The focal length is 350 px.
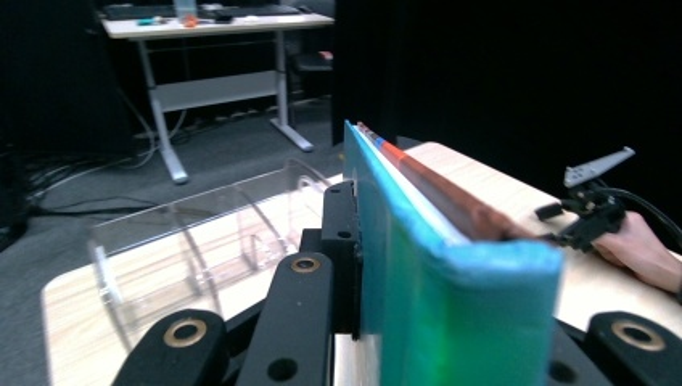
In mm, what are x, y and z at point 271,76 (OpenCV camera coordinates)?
(-439, -734, 2190)

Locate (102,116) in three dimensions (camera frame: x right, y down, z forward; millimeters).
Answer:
(-1132, -363, 1642)

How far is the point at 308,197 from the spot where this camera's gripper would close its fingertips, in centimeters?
35.3

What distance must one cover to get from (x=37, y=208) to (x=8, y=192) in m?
0.189

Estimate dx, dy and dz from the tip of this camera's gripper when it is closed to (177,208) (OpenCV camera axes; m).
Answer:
(-0.187, 0.009, 0.266)

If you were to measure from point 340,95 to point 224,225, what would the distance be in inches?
48.47

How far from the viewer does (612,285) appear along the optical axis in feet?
1.631

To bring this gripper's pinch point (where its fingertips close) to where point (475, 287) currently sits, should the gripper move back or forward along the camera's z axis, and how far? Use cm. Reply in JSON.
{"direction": "back", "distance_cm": 7.0}

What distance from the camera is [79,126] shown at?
165.1 centimetres

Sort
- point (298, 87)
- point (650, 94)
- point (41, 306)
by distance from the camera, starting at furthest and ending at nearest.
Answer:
point (298, 87)
point (41, 306)
point (650, 94)

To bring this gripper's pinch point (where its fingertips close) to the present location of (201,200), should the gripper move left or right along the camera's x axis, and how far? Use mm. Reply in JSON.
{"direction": "left", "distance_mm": 168}

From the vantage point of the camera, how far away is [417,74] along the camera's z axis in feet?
5.627

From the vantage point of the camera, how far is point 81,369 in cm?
36.4

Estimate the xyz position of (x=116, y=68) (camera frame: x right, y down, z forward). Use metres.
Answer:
(-1.159, -0.645, 1.789)

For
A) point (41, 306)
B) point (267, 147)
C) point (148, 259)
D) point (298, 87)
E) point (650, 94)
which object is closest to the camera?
point (148, 259)

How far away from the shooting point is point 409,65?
1.673 m

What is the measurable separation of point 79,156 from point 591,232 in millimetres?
2271

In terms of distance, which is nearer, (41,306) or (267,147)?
(41,306)

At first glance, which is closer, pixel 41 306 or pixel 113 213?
pixel 41 306

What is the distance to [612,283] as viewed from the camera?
501 millimetres

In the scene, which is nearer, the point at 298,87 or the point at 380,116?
the point at 380,116

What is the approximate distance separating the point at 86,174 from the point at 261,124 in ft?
3.463

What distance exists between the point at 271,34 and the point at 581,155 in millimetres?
1738

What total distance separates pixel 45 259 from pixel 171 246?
1205 millimetres

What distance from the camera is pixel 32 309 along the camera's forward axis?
1.123m

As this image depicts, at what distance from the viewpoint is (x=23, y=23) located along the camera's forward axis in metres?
1.374

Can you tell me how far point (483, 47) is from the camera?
1.388 m
